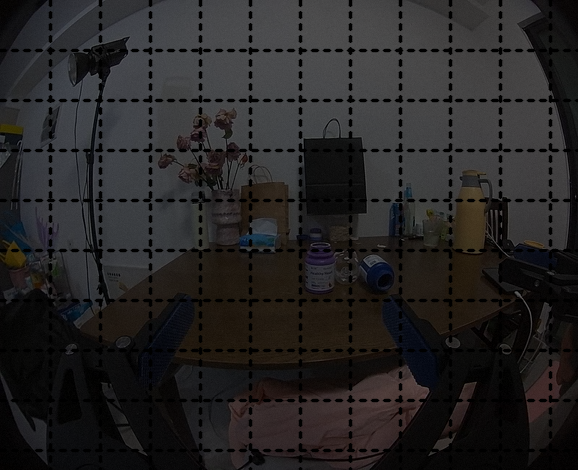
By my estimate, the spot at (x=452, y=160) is 38.9 inches from the camera.
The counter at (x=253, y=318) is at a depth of 14.2 inches.
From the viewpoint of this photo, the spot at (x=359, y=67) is 35.7 inches away.
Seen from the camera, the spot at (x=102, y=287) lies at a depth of 28.0 inches.
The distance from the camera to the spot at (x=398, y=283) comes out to 18.5 inches.
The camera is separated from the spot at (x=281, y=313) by 14.9 inches.
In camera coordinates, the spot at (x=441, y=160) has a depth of 38.9 inches.
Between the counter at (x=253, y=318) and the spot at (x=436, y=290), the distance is 15.5 inches.
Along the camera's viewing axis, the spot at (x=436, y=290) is 15.9 inches out.
